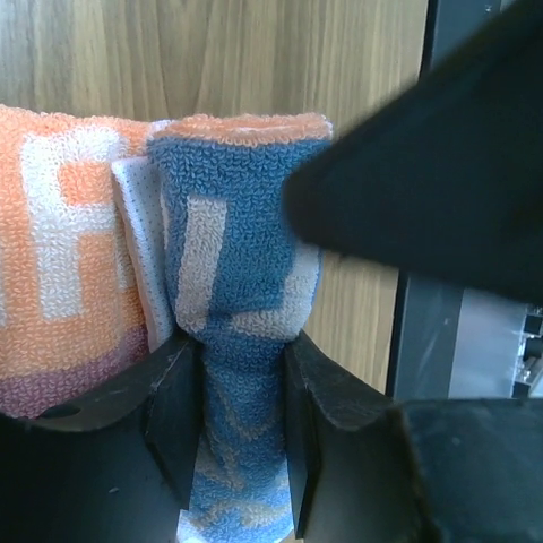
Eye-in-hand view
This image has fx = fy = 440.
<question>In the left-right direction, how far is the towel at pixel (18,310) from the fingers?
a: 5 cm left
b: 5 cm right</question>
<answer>a</answer>
